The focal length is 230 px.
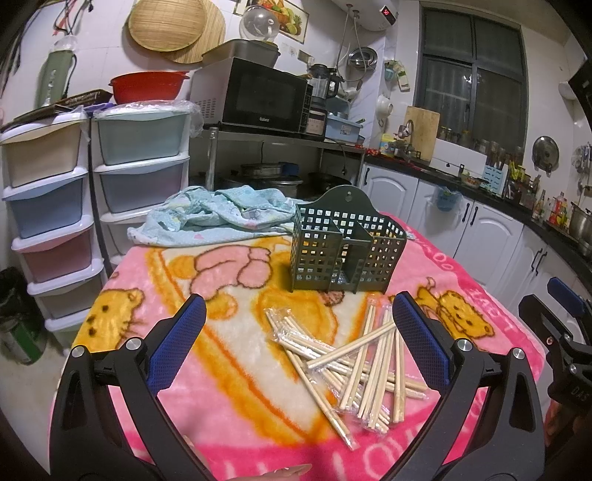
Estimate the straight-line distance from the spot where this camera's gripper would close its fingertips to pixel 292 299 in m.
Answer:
0.21

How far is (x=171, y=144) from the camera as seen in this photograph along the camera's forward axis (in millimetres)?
624

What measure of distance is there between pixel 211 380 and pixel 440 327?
219 mm

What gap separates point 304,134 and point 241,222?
0.76 metres

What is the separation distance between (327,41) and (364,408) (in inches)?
78.16

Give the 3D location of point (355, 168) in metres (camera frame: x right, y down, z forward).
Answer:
(0.437, -0.493, 1.591)

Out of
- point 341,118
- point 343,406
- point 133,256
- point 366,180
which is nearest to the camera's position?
point 343,406

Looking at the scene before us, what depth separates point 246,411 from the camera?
16.8 centimetres

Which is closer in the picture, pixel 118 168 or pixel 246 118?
pixel 118 168

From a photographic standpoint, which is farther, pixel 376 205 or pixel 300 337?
pixel 376 205

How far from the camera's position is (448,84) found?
4.792 feet

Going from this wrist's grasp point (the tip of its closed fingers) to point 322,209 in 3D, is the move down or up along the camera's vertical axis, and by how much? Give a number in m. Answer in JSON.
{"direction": "up", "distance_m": 0.078}

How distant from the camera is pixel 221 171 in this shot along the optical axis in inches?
44.47

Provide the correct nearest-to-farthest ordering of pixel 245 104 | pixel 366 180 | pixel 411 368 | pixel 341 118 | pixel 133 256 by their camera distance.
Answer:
pixel 411 368 < pixel 133 256 < pixel 245 104 < pixel 341 118 < pixel 366 180

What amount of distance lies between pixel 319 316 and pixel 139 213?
63.9 cm

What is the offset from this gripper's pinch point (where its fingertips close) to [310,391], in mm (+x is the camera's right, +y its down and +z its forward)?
(16, 128, 67)

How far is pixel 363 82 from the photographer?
1579 millimetres

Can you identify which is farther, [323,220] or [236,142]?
[236,142]

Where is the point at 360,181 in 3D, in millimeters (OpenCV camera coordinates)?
(470, -398, 1594)

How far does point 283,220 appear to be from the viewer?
0.54 metres

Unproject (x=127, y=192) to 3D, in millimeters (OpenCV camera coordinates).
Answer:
(-538, -139, 577)

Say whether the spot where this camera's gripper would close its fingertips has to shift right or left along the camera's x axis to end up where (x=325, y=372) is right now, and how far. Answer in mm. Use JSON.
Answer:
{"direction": "right", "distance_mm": 34}

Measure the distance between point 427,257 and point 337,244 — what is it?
36.5cm

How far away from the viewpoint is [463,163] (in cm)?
147.9

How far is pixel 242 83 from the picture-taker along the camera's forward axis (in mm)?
664

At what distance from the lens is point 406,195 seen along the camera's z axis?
141.1 cm

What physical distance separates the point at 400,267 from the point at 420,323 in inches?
16.87
